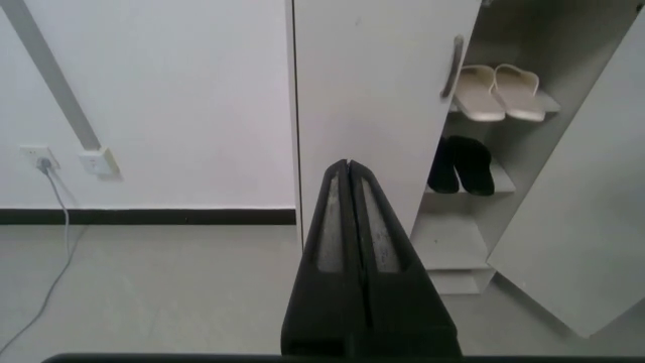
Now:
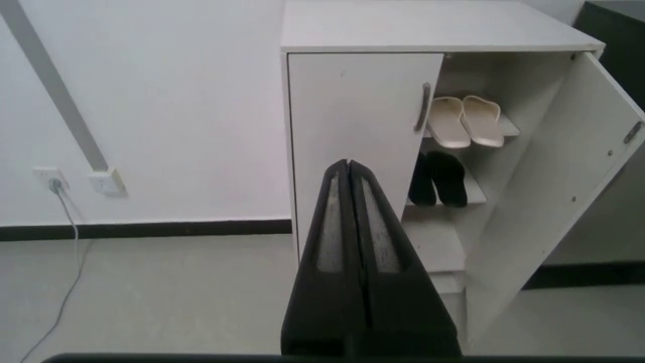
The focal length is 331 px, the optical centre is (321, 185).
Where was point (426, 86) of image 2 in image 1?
[459, 40]
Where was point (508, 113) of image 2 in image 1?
[547, 87]
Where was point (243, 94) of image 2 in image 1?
[245, 65]
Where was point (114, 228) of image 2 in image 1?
[108, 214]
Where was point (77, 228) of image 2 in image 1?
[67, 212]
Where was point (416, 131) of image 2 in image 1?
[443, 98]
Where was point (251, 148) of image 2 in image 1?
[254, 128]
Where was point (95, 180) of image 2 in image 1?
[86, 160]
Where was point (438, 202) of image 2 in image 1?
[461, 189]
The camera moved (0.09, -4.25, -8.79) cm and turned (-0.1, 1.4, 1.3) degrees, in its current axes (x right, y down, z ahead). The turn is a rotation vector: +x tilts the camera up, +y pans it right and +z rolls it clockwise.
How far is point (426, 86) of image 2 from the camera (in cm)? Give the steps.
Match in image 1: (459, 40)
Lens distortion: small
Without the rotation = (459, 40) rotated by (0.1, -1.4, -1.3) degrees = (446, 38)
Disparity in y = 38 - 86 = -48 px
Pixels from centre = 38 - 185 = -147 px
Depth = (focal length * move down - pixels from centre * move ahead) / disparity = (331 * (-4.25) - (-147) * (-8.79)) / (-48) = (-1406.75 - 1292.13) / (-48) = -2698.88 / (-48) = 56.2 cm
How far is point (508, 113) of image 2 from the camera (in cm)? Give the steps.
Match in image 1: (547, 87)
Lens distortion: small
Without the rotation = (547, 87) rotated by (0.1, -1.4, -1.3) degrees = (533, 83)
Disparity in y = 83 - 113 = -30 px
Pixels from centre = 83 - 185 = -102 px
Depth = (focal length * move down - pixels from centre * move ahead) / disparity = (331 * (-4.25) - (-102) * (-8.79)) / (-30) = (-1406.75 - 896.58) / (-30) = -2303.33 / (-30) = 76.8 cm
